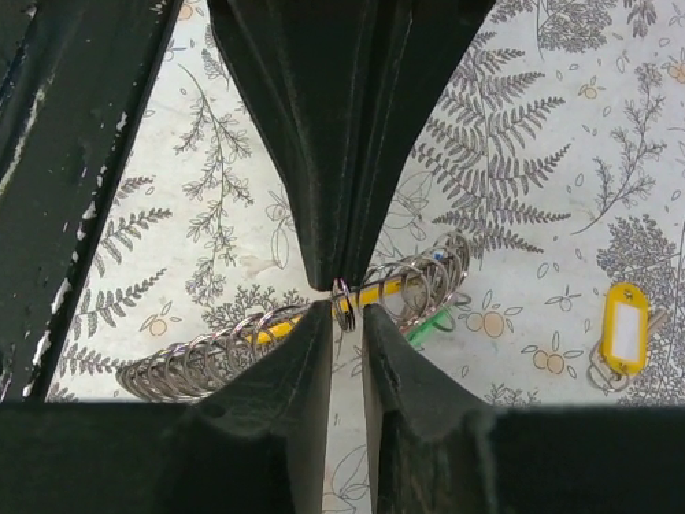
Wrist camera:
The distance between the lens and point (445, 70) is 103 mm.
The camera is separated from point (17, 210) by 252 mm.
Point (119, 346) lies at roughly 242 mm from the camera.
Point (515, 202) appears at a camera distance of 287 mm.
